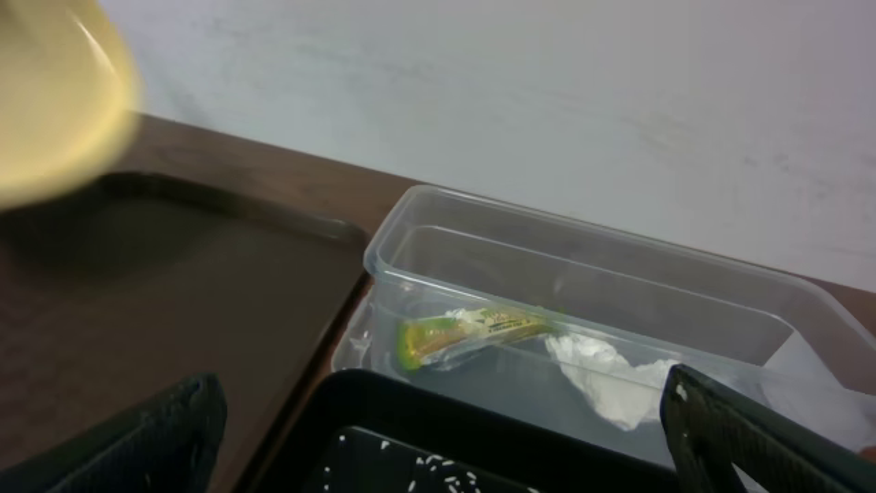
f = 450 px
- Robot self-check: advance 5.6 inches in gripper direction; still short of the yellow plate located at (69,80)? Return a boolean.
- true
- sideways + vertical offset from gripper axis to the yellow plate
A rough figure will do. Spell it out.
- left: eleven inches, up: two inches
